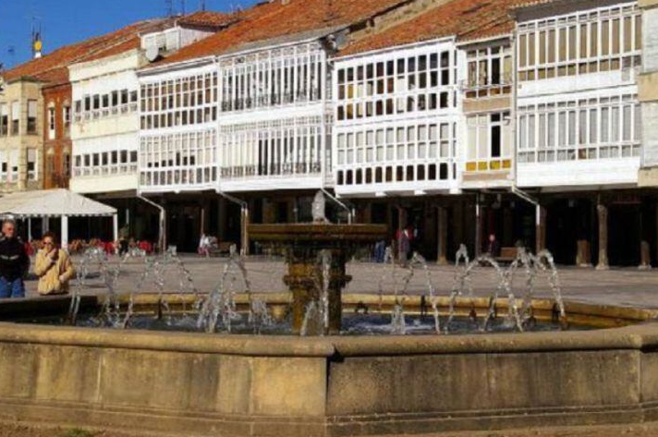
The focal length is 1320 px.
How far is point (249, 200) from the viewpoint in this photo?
62375 millimetres

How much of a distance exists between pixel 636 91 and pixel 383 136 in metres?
12.8

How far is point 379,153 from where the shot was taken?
5301 cm

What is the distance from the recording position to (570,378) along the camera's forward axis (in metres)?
9.75

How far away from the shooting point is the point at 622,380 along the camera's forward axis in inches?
391

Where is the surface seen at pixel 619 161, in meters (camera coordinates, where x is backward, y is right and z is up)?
(-43.44, 9.54, 1.88)

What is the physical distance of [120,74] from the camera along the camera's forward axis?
69639 mm

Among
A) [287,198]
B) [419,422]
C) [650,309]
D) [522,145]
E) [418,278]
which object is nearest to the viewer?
[419,422]

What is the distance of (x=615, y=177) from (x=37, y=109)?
44783 mm

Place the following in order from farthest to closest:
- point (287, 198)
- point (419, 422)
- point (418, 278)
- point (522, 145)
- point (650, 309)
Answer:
point (287, 198) > point (522, 145) > point (418, 278) > point (650, 309) > point (419, 422)

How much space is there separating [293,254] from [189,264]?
3826 centimetres

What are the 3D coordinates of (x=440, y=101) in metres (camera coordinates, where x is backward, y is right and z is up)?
(-50.30, 4.23, 4.46)

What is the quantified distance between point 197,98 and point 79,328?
5427cm

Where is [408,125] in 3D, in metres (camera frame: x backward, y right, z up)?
(-51.87, 3.10, 3.66)

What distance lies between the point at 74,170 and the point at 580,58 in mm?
37710

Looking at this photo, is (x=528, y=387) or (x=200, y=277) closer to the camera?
(x=528, y=387)

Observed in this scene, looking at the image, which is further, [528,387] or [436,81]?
[436,81]

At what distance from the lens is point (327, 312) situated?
14.2 meters

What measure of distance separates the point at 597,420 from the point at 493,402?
2.81 feet

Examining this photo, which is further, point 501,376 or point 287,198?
point 287,198

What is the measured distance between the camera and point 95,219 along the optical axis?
76210 millimetres

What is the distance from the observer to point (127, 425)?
948cm

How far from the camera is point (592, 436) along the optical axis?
9519 mm
